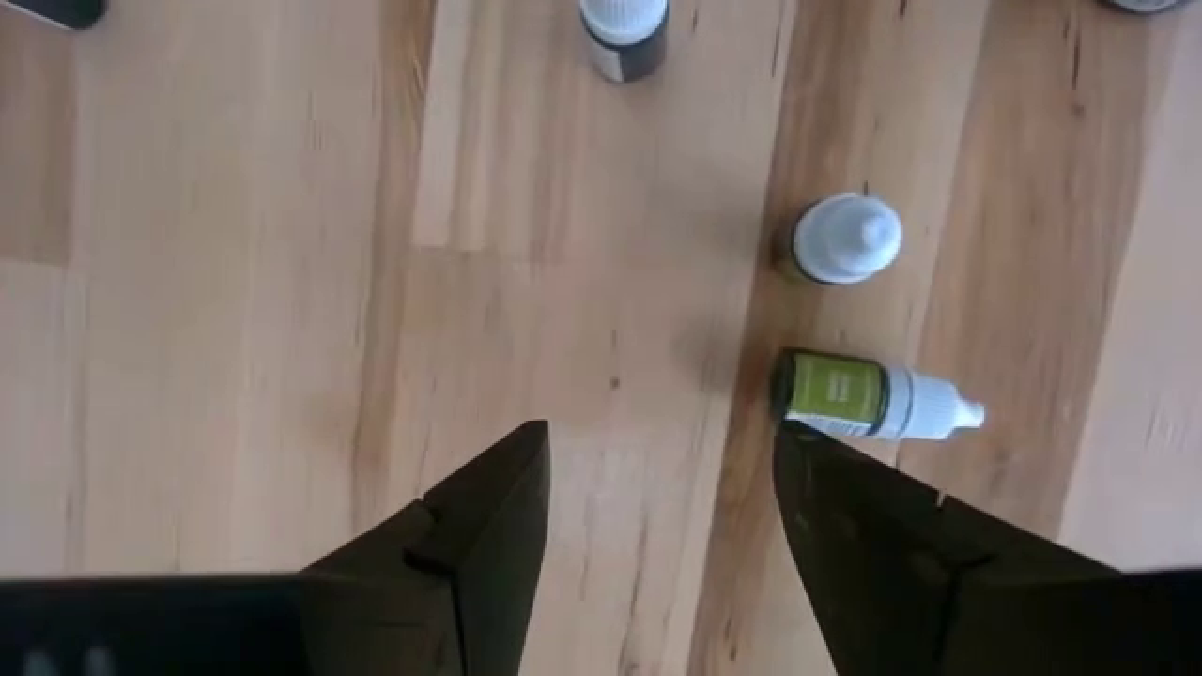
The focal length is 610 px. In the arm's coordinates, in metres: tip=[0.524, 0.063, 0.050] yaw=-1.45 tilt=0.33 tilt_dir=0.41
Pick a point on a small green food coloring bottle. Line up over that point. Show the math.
Small green food coloring bottle: pixel (855, 397)
Going straight down, the gripper lands at: (670, 402)
Error right in the picture ≈ 0.042 m
Error up in the picture ≈ 0.004 m
Picture right, in the arm's axes = (cos(yaw), sin(yaw)) = (cos(-1.45), sin(-1.45)) = (0.121, -0.993)
Picture up, in the arm's axes = (-sin(yaw), cos(yaw)) = (0.993, 0.121)
Move = error right × picture right + error up × picture up = 0.042 × (0.121, -0.993) + 0.004 × (0.993, 0.121) = (0.009, -0.041) m
New position = tip + move = (0.524, 0.063) + (0.009, -0.041) = (0.533, 0.022) m
Length of the move = √(0.009² + (-0.041)²) = 0.042 m
Lined up already (within 0.02 m)? 0.042 ≥ 0.02, so no
